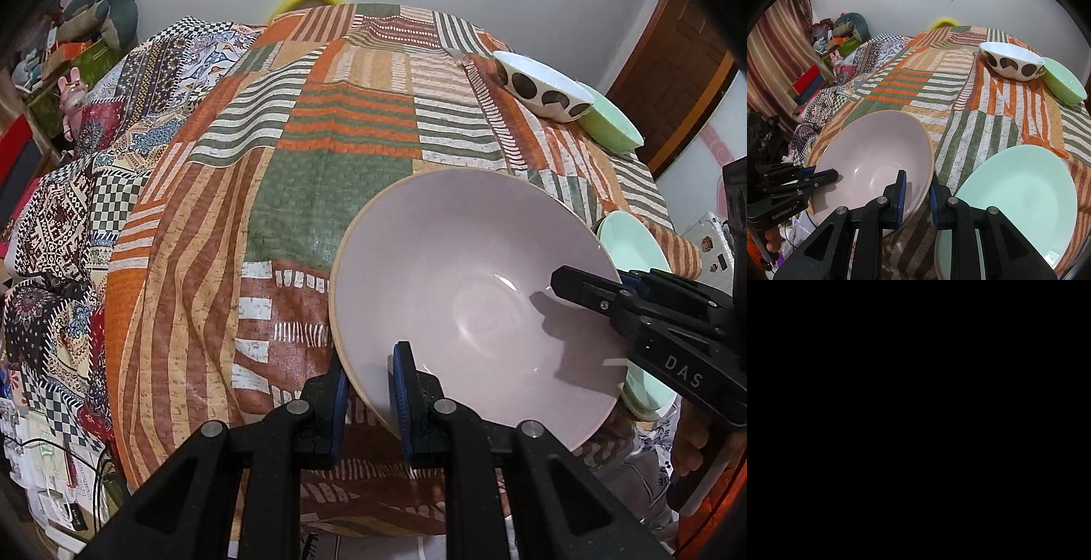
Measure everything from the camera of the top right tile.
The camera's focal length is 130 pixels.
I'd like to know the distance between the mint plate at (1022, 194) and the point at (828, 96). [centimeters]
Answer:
79.8 centimeters
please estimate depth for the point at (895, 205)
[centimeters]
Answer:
7.8 centimeters
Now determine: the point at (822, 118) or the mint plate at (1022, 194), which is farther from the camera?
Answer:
the point at (822, 118)
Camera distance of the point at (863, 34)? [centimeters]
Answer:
105.7 centimeters
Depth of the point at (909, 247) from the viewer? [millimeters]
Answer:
113 millimeters
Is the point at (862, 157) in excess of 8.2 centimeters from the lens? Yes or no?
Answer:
yes
